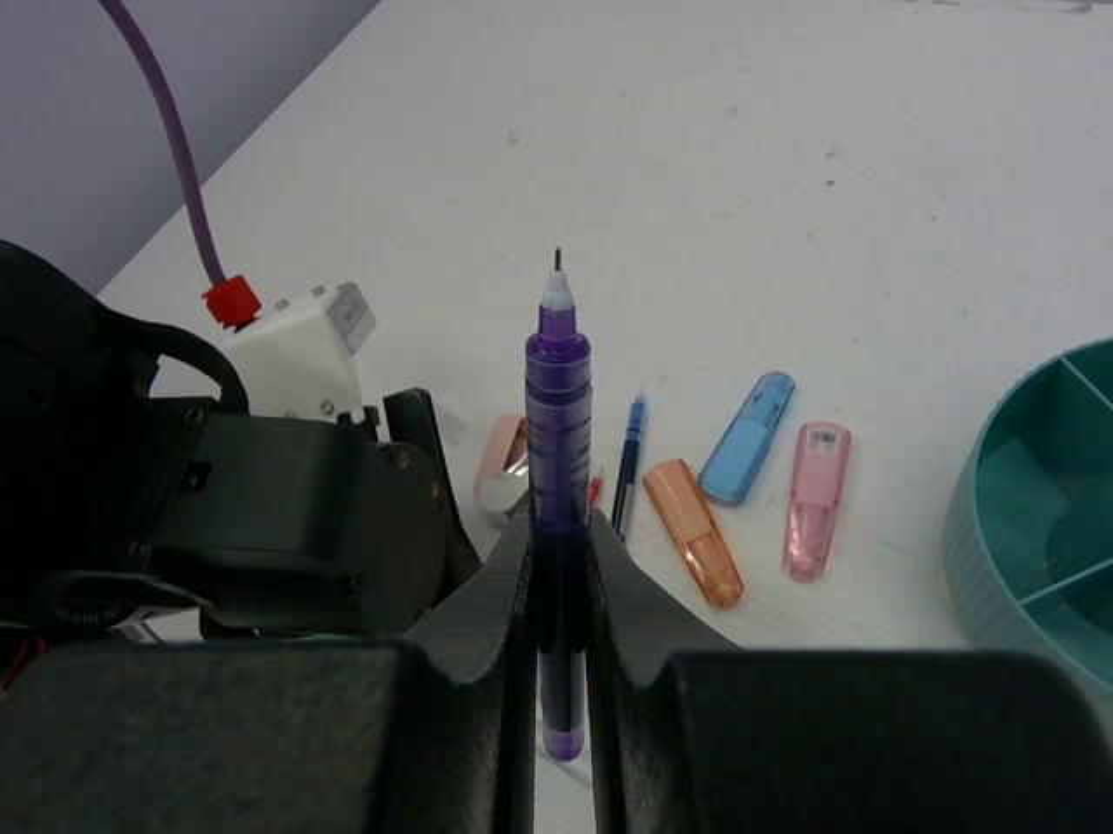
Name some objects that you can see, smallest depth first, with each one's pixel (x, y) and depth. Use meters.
- teal divided container: [1028, 530], 0.305 m
- pink marker: [823, 449], 0.361 m
- blue marker: [727, 476], 0.369 m
- orange marker: [672, 487], 0.375 m
- dark blue pen: [626, 473], 0.394 m

